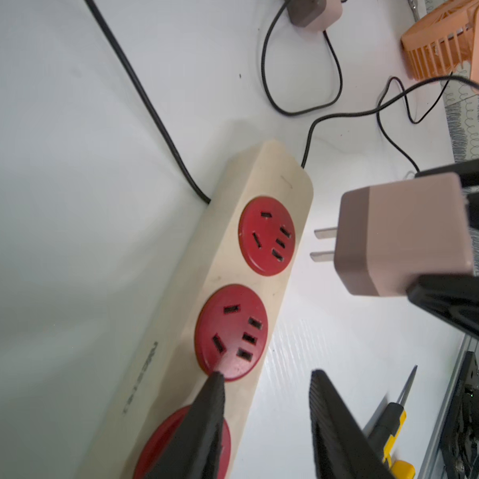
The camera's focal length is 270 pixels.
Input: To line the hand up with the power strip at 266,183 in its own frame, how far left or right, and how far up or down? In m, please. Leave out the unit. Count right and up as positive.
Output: [-0.001, 0.049]
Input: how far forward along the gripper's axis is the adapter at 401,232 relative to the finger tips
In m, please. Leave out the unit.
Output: 0.034
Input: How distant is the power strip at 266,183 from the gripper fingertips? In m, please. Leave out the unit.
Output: 0.081
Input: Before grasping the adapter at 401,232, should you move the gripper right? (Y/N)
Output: Y
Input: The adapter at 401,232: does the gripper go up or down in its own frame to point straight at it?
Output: up
